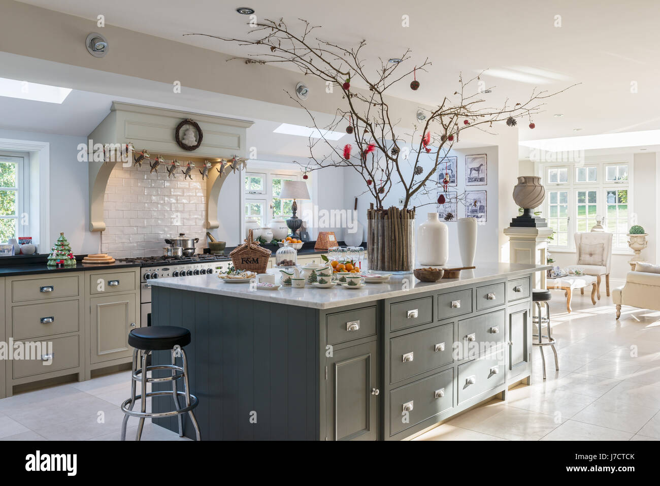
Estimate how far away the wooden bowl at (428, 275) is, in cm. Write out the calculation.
Edges: (413, 274), (443, 274)
Physical size: about 18.5 cm
Apparent size = 443 - 413 = 30 px
Focal length: about 540 px
Depth = focal length * physical size / apparent size = 540 * 18.5 / 30 = 333.0 cm
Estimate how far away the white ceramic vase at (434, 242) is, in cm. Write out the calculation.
Edges: (432, 212), (432, 266)
Physical size: about 38.3 cm
Apparent size = 266 - 212 = 54 px
Depth = focal length * physical size / apparent size = 540 * 38.3 / 54 = 383.0 cm
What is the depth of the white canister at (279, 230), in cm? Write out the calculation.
Edges: (279, 218), (279, 240)
Physical size: about 28.8 cm
Apparent size = 240 - 218 = 22 px
Depth = focal length * physical size / apparent size = 540 * 28.8 / 22 = 706.9 cm
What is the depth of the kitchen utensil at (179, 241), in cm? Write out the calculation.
Edges: (164, 239), (195, 245)
Physical size: about 33.4 cm
Apparent size = sqrt((195 - 164)^2 + (245 - 239)^2) = 32 px
Depth = focal length * physical size / apparent size = 540 * 33.4 / 32 = 563.6 cm
